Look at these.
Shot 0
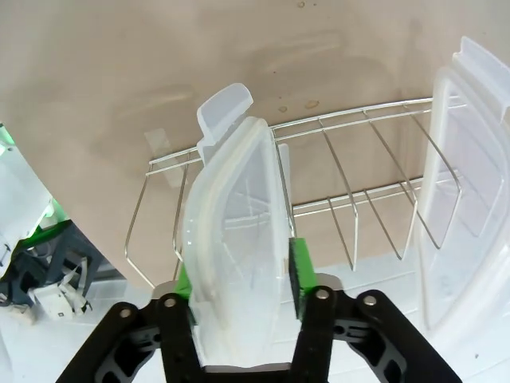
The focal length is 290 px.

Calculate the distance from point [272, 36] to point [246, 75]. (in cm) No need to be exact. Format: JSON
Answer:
{"answer_cm": 4}
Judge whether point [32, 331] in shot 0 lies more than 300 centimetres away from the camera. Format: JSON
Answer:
{"answer": false}
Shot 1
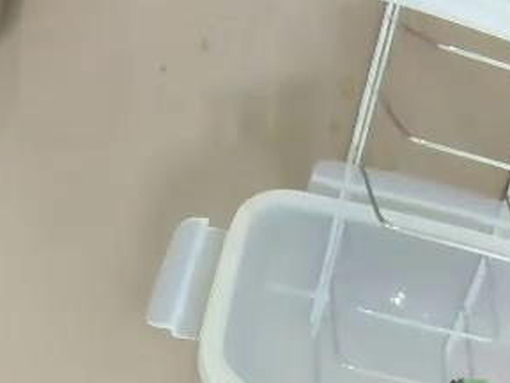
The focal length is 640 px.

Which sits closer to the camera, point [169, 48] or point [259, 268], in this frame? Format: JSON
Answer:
{"answer": "point [259, 268]"}
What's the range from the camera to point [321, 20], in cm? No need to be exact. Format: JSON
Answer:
{"answer_cm": 33}
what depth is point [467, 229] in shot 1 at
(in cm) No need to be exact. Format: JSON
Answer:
{"answer_cm": 34}
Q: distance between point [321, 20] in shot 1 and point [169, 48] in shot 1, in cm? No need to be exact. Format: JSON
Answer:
{"answer_cm": 8}
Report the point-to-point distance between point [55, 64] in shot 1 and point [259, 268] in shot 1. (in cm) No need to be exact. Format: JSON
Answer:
{"answer_cm": 17}
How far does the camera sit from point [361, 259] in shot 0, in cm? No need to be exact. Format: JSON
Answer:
{"answer_cm": 35}
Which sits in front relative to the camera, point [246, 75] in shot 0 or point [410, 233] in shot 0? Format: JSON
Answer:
{"answer": "point [246, 75] in shot 0"}
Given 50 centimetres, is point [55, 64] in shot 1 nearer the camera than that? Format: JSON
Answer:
{"answer": true}
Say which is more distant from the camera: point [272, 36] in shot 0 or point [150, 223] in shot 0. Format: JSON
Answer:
{"answer": "point [150, 223] in shot 0"}
